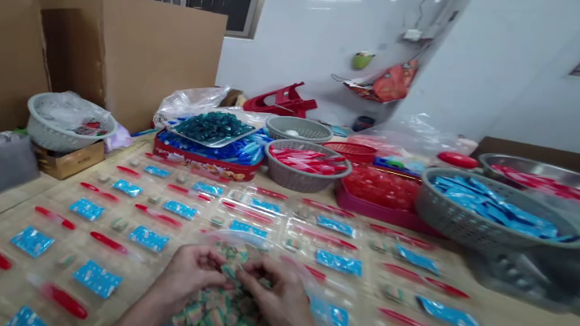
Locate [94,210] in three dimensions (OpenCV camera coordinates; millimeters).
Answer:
(-410, 154, 484)

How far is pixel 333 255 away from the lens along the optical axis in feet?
2.112

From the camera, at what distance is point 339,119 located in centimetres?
241.8

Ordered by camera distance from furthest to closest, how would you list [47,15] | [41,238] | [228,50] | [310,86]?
[310,86]
[228,50]
[47,15]
[41,238]

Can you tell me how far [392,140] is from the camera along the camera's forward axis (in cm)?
118.4

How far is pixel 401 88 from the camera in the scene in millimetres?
1949

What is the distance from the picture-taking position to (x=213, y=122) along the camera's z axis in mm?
760

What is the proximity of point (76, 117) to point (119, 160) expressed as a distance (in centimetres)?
22.5

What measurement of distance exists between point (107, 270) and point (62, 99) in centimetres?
47.2

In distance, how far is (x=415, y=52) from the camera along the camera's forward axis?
1977mm

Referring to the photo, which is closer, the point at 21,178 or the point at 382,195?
the point at 21,178

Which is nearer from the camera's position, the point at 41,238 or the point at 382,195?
the point at 41,238

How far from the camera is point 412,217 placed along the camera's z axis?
2.672 feet

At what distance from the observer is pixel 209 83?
1101 millimetres

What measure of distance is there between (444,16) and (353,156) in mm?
1457

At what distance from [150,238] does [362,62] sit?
2068mm

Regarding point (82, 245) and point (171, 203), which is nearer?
point (82, 245)

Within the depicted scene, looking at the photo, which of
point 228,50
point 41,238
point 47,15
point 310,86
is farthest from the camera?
point 310,86

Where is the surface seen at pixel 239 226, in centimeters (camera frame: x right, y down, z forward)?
(-11.3, 18.1, 60.4)

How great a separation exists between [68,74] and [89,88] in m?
0.121

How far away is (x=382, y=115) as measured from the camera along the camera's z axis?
2.403 meters

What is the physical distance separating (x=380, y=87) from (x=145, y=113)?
1661 millimetres

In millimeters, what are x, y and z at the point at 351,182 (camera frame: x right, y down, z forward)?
(155, 61, 855)
